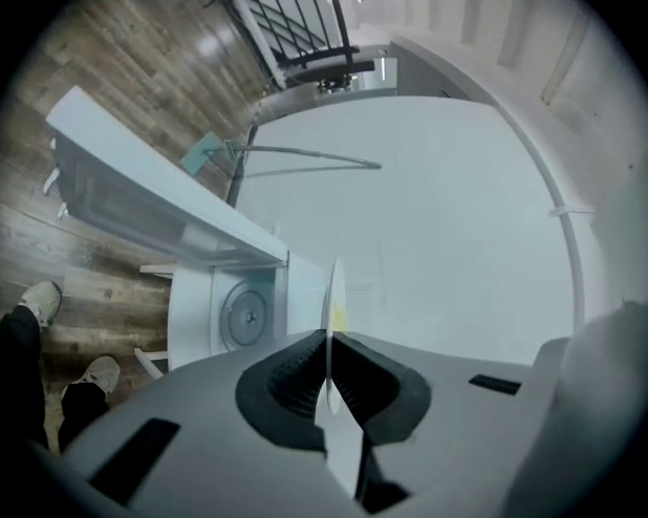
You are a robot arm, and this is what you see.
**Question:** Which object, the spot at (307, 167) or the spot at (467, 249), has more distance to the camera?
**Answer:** The spot at (307, 167).

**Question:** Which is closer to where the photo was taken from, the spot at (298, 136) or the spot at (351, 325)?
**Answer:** The spot at (351, 325).

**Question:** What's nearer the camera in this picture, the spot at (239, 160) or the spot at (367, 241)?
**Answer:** The spot at (367, 241).

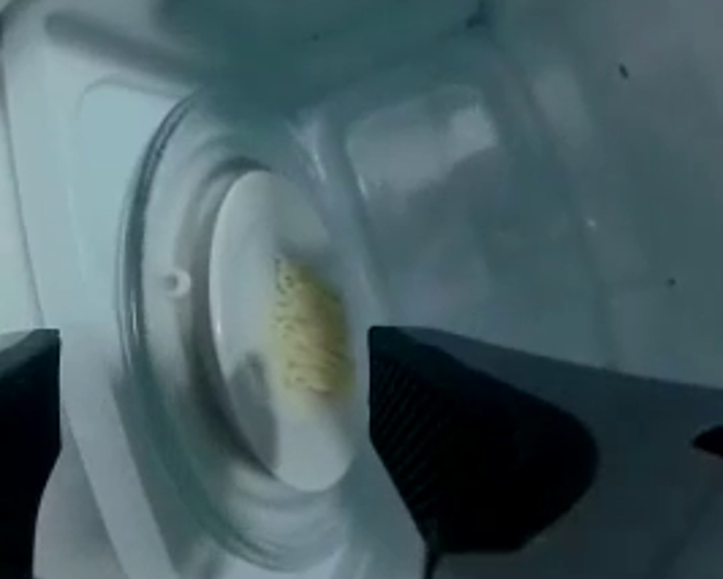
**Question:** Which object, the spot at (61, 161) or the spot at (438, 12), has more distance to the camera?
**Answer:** The spot at (438, 12).

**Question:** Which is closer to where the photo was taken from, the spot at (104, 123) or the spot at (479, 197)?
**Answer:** The spot at (104, 123).

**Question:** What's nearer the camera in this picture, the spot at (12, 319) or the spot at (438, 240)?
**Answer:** The spot at (12, 319).

